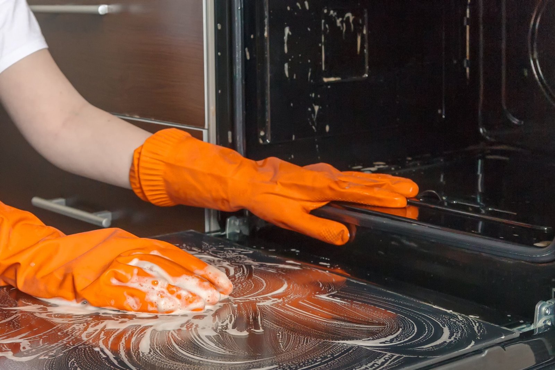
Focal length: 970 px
Report the depth value at the chrome drawer handle at (75, 8). Answer: 126.5 cm
Point (474, 134) or the orange rubber glove at (256, 184), farther from camera? Answer: point (474, 134)
Guess how far point (417, 104) is from the lens. Answer: 120.4 cm
Estimate the camera's range to point (165, 164). Answer: 107.5 cm
